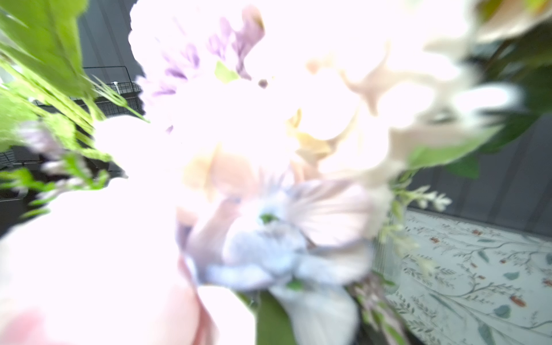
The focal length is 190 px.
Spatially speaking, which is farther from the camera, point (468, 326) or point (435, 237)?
point (435, 237)

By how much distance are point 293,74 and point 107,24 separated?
2.636ft

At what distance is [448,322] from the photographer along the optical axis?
0.289 meters

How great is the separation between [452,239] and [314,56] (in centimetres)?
54.5

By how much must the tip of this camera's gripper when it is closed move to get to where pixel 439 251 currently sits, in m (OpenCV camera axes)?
(0.351, 0.105, 0.298)

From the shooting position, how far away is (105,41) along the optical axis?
578 mm

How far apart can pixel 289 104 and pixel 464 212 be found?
628mm

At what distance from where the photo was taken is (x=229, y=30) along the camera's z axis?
2.96 inches

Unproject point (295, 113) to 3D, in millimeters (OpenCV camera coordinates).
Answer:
(9, -16, 60)

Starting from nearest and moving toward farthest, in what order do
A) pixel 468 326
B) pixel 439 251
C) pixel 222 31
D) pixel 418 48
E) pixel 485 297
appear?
pixel 418 48, pixel 222 31, pixel 468 326, pixel 485 297, pixel 439 251

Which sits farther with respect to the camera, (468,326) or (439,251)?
(439,251)

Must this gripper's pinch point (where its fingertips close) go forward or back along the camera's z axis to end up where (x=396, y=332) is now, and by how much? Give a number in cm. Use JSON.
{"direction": "back", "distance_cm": 3.7}

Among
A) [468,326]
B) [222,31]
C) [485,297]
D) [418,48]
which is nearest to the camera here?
[418,48]

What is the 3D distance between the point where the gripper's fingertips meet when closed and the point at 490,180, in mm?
576

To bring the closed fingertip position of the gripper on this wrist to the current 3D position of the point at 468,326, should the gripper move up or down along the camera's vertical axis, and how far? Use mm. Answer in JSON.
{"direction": "down", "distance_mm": 163}

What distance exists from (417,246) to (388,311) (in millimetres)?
453

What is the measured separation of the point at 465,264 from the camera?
1.185 ft

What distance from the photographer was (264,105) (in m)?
0.062

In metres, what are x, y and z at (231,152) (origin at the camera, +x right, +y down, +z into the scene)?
(-0.012, -0.005, 0.061)

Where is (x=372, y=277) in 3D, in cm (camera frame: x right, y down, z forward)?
(3.7, 3.5, 6.8)

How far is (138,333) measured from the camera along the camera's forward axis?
0.044 m

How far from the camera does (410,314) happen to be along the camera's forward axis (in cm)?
30.4

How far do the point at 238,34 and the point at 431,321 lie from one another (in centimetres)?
43.0

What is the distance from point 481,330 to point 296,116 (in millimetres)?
433

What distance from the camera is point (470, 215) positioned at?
460 millimetres

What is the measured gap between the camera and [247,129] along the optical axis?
0.062 meters

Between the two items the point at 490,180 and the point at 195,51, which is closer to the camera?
the point at 195,51
